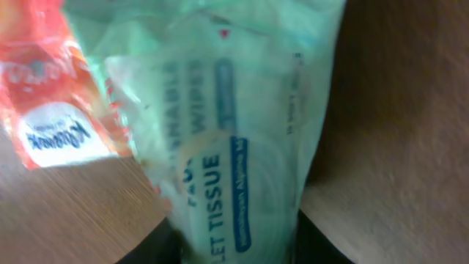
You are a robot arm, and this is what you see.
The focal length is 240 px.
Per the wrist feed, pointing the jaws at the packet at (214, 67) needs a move up.
